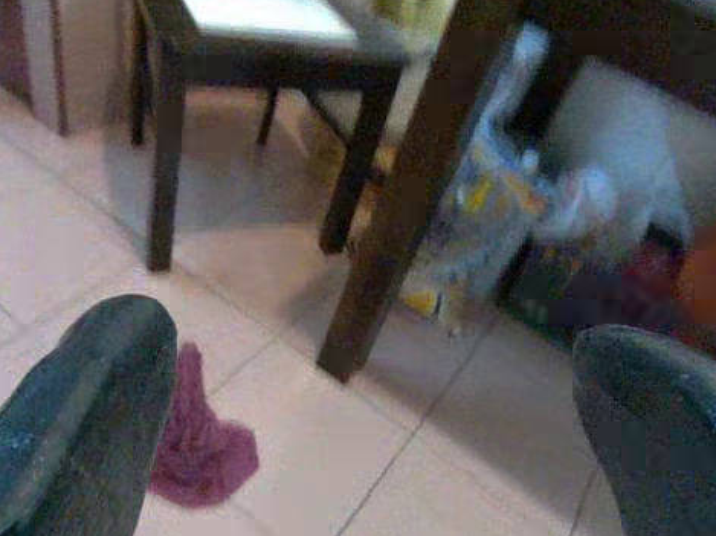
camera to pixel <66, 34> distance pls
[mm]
1060 mm

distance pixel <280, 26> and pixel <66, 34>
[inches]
16.8 in

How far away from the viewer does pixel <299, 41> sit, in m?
0.876 m

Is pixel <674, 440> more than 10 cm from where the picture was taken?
No

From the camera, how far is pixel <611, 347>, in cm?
9.2 cm

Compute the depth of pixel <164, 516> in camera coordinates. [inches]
29.6 in

